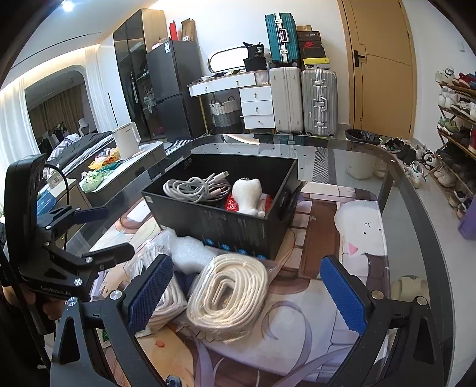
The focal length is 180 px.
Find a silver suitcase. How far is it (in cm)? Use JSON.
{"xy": [319, 84], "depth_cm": 129.8}
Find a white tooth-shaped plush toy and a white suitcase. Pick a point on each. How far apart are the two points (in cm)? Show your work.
White tooth-shaped plush toy: pixel (247, 191), depth ≈ 22.1 cm
White suitcase: pixel (286, 94), depth ≈ 150.5 cm
Gap in the image plane ≈ 112.9 cm
Depth gap = 150.5 - 22.1 = 128.4 cm
Total distance = √(gap in the image plane² + depth gap²) = √(112.9² + 128.4²) = 171.0 cm
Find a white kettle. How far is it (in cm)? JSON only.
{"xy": [126, 136], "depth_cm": 90.9}
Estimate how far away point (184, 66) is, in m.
1.687
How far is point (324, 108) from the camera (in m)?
1.431
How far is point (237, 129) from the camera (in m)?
2.042
